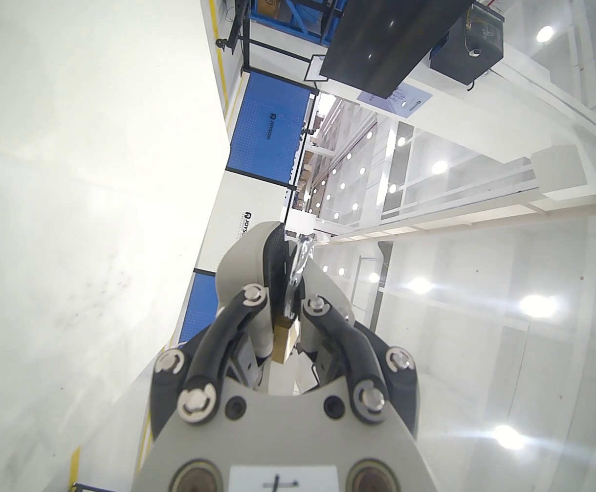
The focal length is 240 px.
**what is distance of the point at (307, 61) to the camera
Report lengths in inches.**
Somewhere near 105.2 in.

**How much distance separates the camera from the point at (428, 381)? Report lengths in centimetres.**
Roughly 692.3 cm.

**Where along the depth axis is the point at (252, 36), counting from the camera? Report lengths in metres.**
I'd say 2.629 m.

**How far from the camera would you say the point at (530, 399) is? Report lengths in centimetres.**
Approximately 475.2 cm.

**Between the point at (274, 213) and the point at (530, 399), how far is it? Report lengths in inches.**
~270.4 in

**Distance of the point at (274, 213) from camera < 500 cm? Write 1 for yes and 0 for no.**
1

